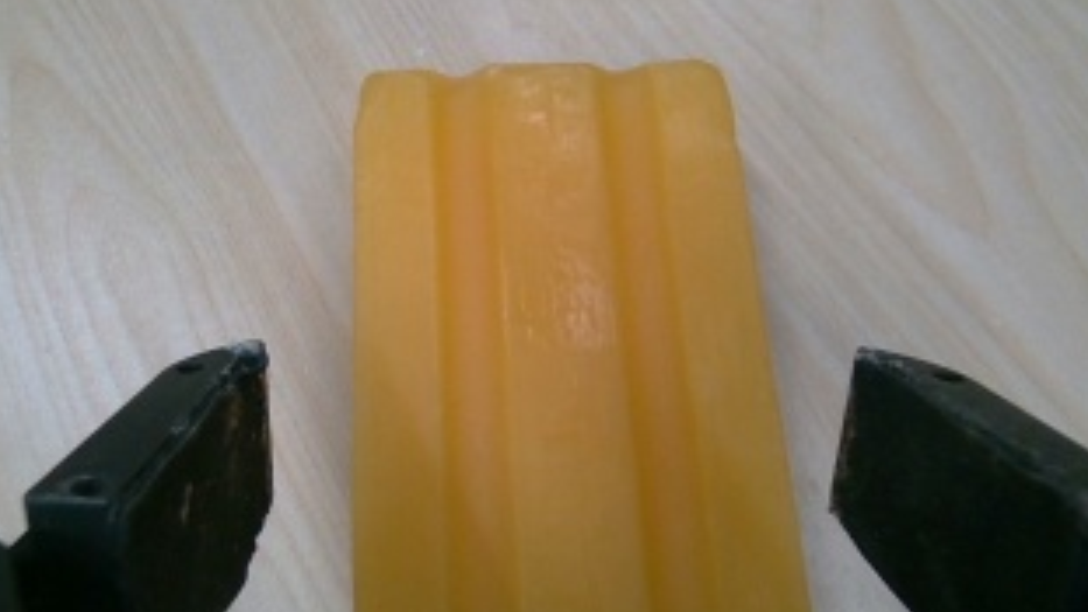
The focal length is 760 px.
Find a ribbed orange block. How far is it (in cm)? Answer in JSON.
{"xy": [571, 365], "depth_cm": 12.8}
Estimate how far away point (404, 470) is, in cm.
12.4
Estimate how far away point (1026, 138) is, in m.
0.17
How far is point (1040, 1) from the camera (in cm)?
18.2
